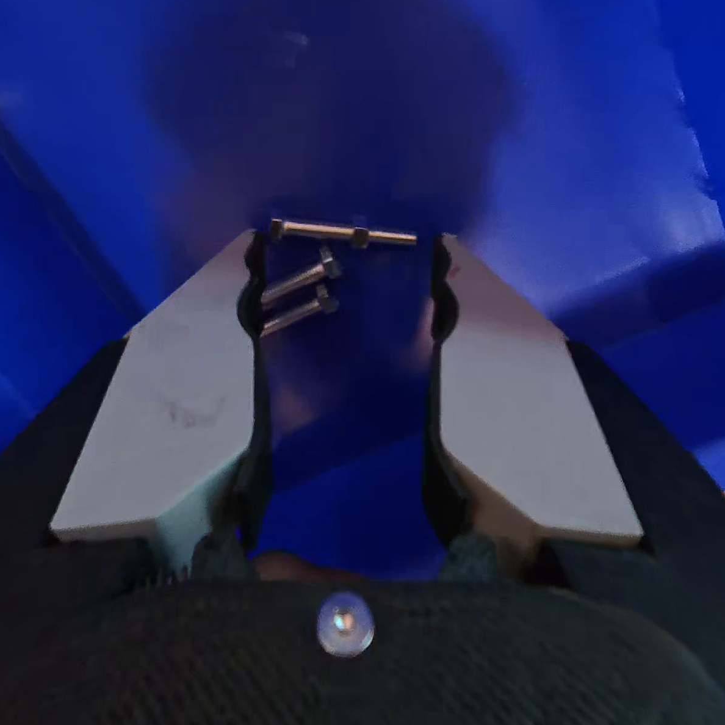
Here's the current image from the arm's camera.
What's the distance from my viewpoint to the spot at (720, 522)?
Approximately 2.7 in.
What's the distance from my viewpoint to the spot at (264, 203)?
Approximately 5.7 in.
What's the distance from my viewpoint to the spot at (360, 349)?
Approximately 6.7 in.
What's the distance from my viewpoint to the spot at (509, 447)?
Approximately 3.0 in.
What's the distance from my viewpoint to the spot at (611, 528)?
Approximately 2.7 in.
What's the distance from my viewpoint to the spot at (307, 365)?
Approximately 6.8 in.
